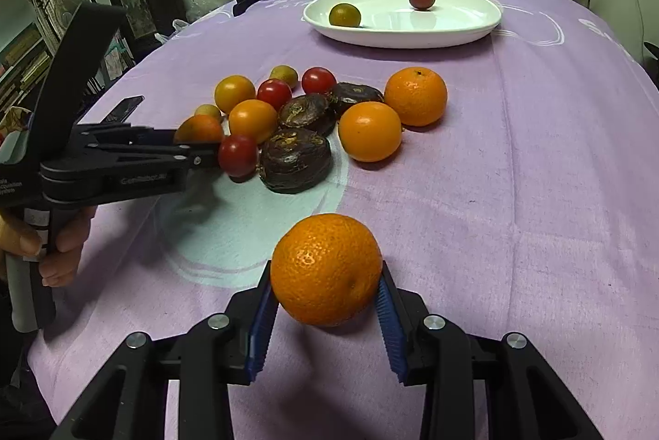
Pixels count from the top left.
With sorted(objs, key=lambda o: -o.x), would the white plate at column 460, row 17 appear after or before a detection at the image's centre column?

before

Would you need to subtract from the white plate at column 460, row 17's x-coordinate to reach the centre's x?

yes

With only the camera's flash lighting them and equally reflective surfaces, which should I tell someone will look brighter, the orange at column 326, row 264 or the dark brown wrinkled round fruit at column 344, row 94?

the orange

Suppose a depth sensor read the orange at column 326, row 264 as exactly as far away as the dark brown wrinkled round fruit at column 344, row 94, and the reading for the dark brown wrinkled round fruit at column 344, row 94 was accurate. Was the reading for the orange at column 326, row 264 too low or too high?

too high

